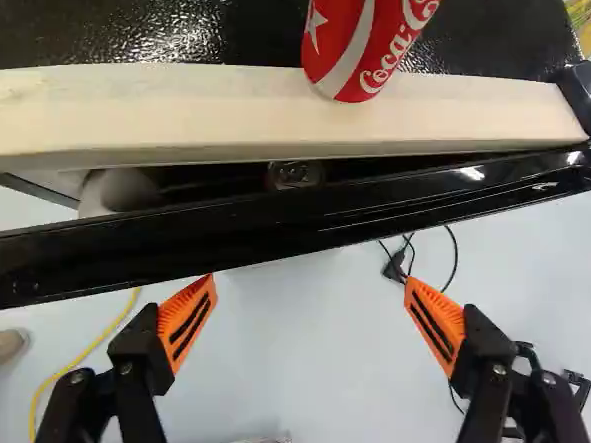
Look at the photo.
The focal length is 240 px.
[INFO] the point at x=218, y=310 depth estimate: 0.842 m
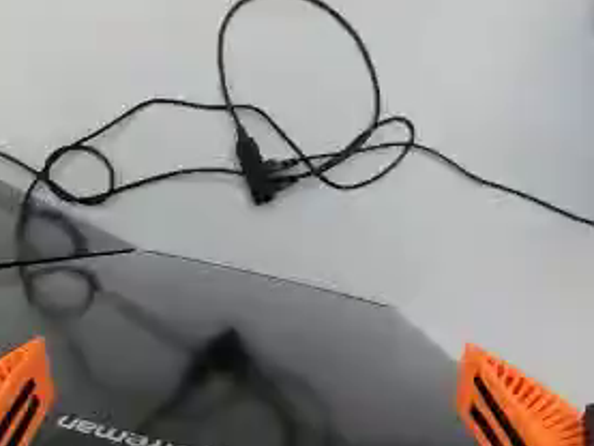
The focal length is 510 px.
[INFO] the point at x=131, y=80 depth estimate: 0.952 m
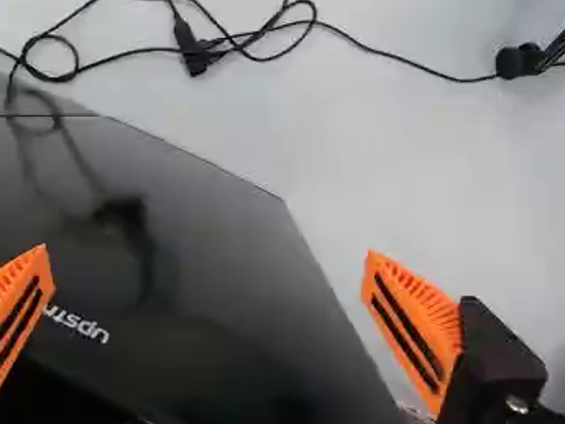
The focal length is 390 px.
[INFO] the point at x=156, y=4 depth estimate: 0.820 m
